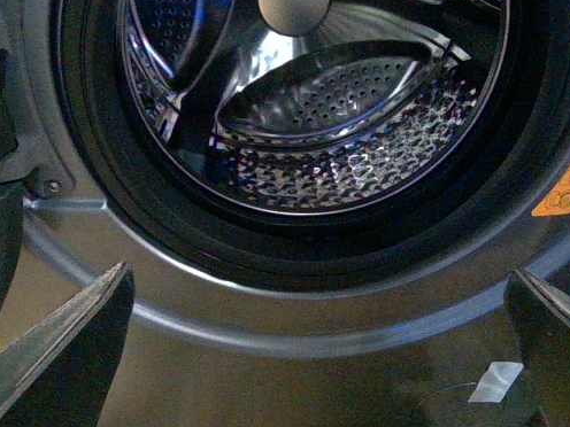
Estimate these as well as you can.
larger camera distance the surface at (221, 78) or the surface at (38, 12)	the surface at (221, 78)
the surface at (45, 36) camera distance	11.2 inches
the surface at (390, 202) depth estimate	18.9 inches
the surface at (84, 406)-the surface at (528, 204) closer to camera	the surface at (84, 406)
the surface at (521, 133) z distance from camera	14.2 inches
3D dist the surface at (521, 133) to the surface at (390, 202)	5.9 inches
